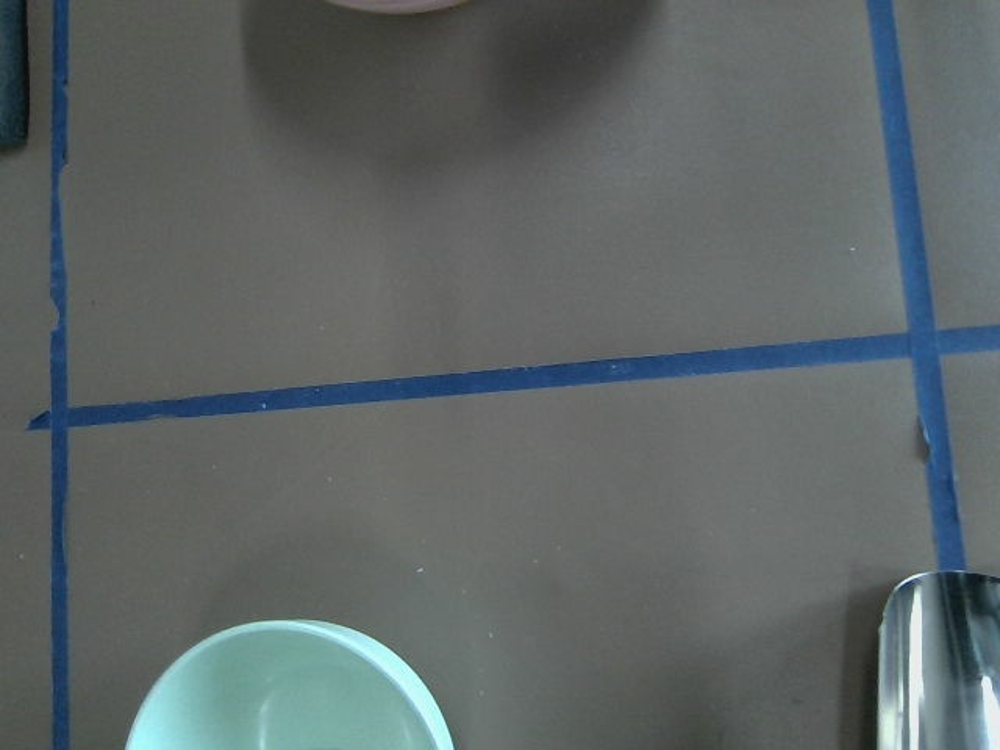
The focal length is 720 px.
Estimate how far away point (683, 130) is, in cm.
31.4
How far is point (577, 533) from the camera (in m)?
0.309
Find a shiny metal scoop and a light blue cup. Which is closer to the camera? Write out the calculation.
Shiny metal scoop: pixel (939, 633), depth ≈ 26.5 cm
Light blue cup: pixel (283, 683), depth ≈ 31.6 cm
Compare the depths: 26.5 < 31.6
Closer: shiny metal scoop
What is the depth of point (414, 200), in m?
0.336
